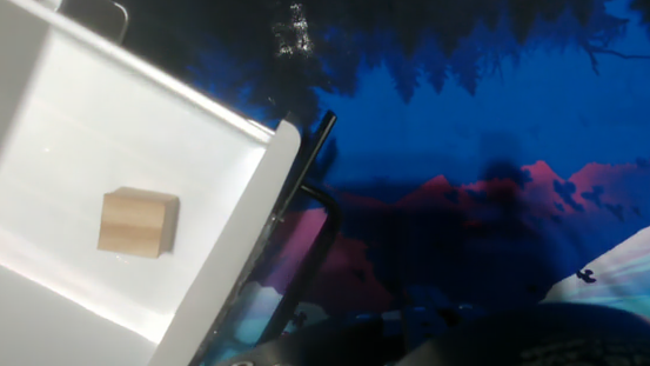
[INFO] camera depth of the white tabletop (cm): Not in view
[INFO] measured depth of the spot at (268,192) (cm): 22
